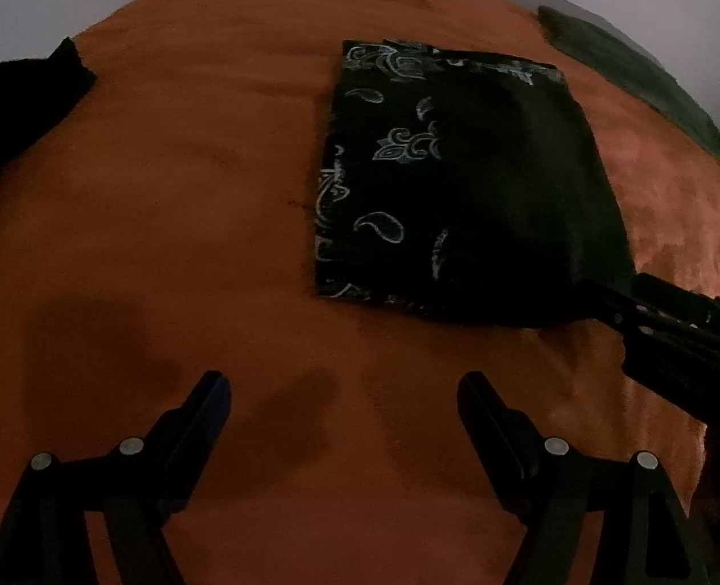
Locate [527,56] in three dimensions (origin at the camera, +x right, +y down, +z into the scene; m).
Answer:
(0.271, -0.370, 0.411)

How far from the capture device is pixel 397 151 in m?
0.241

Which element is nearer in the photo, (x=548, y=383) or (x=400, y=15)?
(x=548, y=383)

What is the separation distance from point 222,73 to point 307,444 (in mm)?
337

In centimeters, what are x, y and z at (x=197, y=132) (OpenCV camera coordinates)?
(-13.5, -13.2, 24.5)

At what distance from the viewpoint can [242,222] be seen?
0.222 m

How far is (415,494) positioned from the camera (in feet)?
0.582

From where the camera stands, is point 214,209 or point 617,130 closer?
point 214,209

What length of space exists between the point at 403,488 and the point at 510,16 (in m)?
0.779

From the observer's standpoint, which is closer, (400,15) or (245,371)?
(245,371)

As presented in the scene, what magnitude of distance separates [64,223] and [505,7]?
836 millimetres

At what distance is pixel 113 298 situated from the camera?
190 mm

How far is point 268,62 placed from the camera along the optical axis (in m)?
0.295

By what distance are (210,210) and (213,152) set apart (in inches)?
2.22

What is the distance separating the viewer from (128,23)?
1.032ft

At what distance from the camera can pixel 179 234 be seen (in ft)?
0.694

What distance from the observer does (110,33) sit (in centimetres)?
30.2

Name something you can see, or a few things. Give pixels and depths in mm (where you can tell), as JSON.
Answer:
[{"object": "grey-green cloth", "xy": [632, 70]}, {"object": "folded black garment", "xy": [461, 178]}, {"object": "orange blanket", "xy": [148, 235], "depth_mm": 208}]
